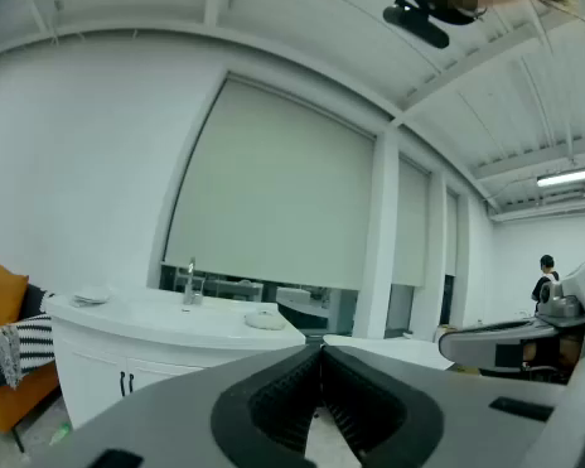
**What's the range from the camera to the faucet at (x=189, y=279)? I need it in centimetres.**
Roughly 95.0 centimetres.

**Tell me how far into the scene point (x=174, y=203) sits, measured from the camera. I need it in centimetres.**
Roughly 118.9 centimetres.

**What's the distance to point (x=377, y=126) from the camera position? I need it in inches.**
Roughly 67.3 inches.

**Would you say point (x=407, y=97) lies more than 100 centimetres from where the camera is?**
Yes.

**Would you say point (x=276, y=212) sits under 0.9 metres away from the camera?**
No.

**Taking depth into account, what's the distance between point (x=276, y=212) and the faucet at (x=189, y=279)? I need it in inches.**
Roughly 29.2 inches.

